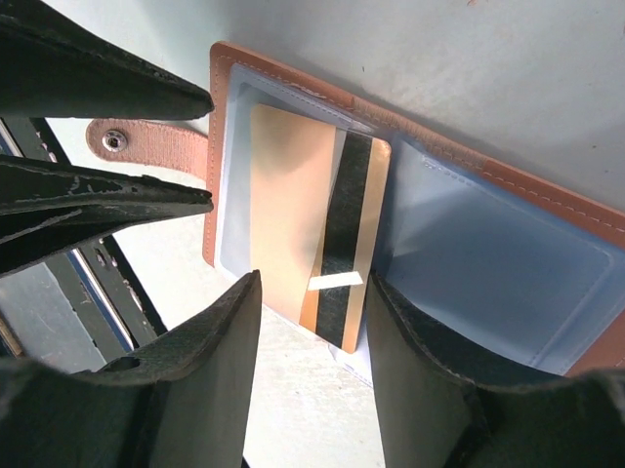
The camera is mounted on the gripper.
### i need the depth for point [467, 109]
11.2 centimetres or so.

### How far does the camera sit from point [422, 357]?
Roughly 7.6 centimetres.

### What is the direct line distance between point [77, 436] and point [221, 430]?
Roughly 4.7 centimetres in a straight line.

